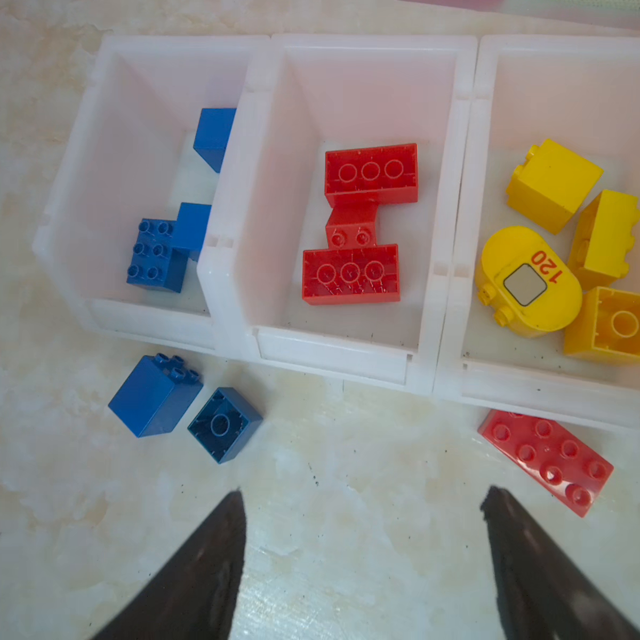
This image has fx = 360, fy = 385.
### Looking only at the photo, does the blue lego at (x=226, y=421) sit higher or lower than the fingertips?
higher

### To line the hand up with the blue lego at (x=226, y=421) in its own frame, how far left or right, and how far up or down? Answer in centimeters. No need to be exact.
left: 9, down: 7

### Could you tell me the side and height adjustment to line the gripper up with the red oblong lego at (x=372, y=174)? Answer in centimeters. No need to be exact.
right: 1, up: 6

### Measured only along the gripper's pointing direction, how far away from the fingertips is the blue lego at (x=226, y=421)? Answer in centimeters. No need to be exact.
11

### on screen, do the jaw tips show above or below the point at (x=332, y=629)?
above

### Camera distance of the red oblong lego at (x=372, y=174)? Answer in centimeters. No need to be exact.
25

